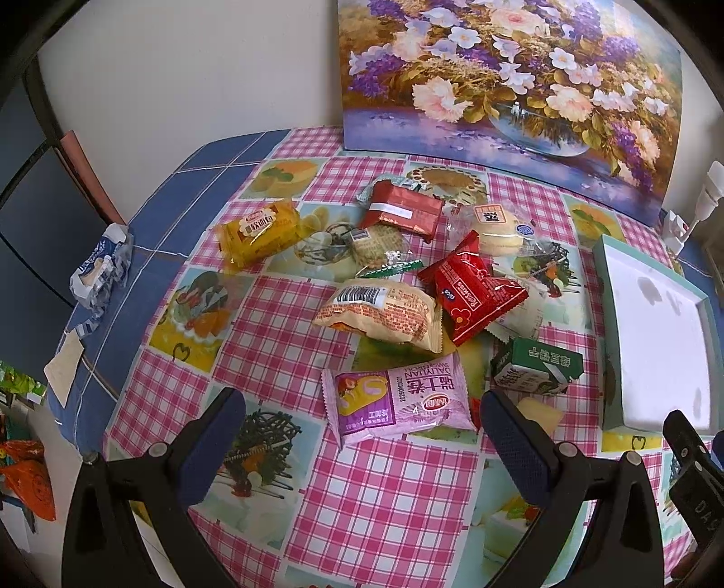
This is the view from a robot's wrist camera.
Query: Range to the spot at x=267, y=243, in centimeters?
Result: 27.6 cm
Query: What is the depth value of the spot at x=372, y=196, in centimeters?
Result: 27.1 cm
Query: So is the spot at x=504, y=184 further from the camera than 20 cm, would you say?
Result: yep
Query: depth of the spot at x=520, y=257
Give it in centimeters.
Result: 26.3 cm
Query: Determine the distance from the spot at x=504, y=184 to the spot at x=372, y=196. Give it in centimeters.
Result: 20.7 cm
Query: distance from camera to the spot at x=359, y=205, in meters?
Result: 0.324 m
